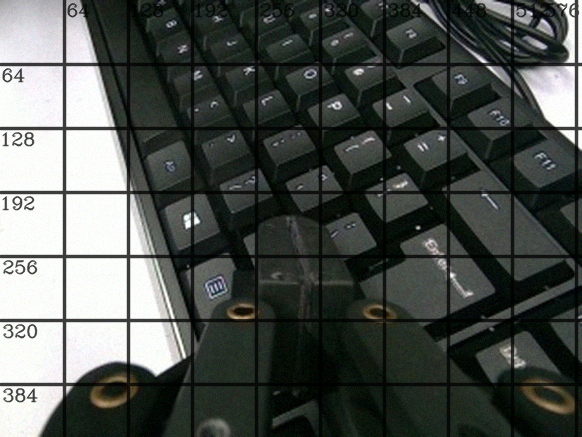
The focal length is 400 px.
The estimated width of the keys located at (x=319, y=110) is 17 mm.
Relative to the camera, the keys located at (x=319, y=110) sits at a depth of 135 mm.
